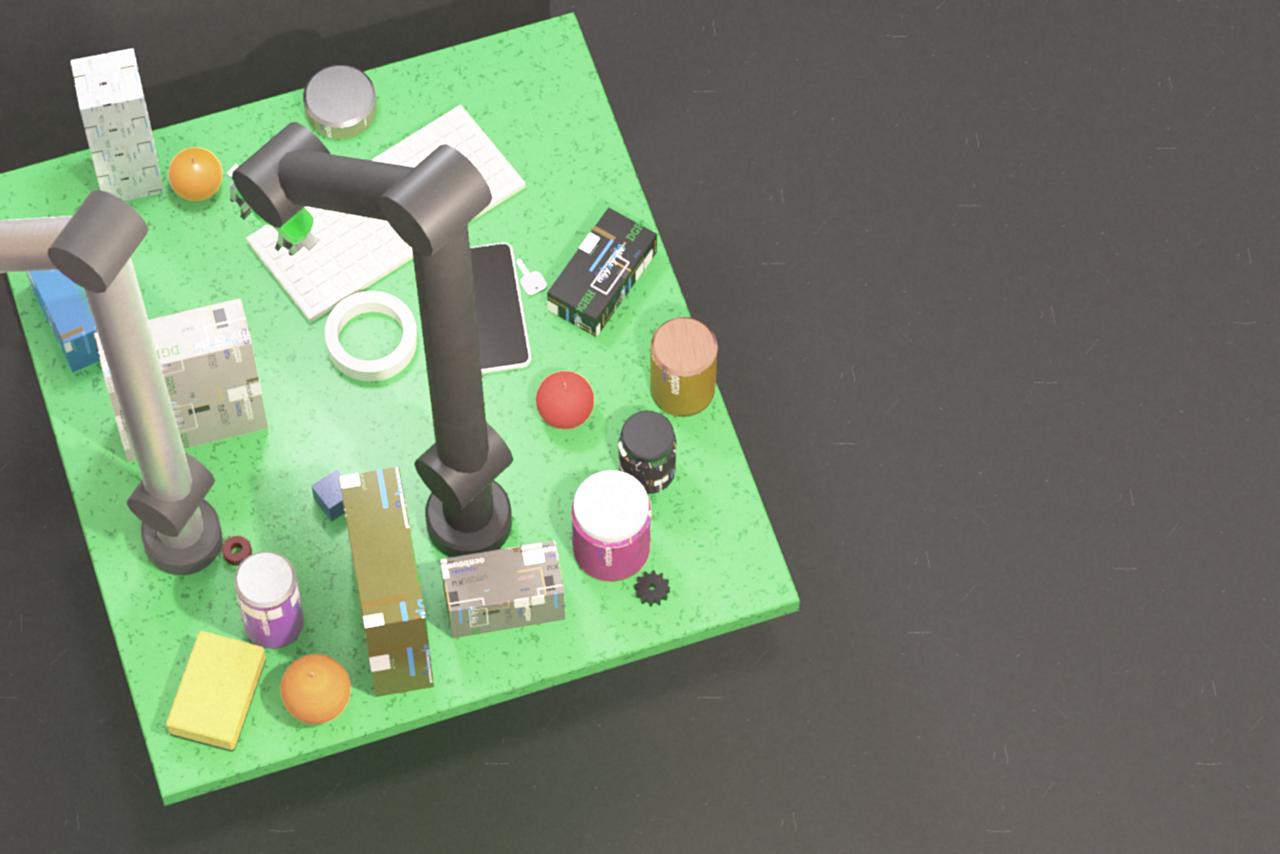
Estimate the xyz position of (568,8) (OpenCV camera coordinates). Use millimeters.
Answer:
(-100, -585, 5268)

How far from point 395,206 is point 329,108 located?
89.2 centimetres

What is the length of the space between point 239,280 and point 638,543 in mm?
592

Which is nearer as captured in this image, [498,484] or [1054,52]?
[498,484]

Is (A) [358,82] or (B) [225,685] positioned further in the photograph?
(A) [358,82]

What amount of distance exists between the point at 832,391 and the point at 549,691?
568 mm

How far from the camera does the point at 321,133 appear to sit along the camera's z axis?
4389 millimetres

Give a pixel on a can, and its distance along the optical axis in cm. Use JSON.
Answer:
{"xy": [340, 101], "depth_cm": 437.6}

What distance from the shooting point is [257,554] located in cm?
402.7

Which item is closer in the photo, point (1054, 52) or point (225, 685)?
point (225, 685)

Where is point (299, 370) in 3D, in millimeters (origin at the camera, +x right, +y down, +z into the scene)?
(-385, -64, 4261)

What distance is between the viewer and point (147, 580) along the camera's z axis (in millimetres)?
4146

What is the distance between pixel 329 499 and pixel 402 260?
0.322m

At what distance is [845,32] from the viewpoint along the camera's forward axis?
525.3cm

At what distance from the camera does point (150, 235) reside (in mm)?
4337

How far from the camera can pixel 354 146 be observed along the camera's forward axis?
4.390 meters

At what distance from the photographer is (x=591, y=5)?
5271mm

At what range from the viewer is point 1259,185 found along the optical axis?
514.7cm
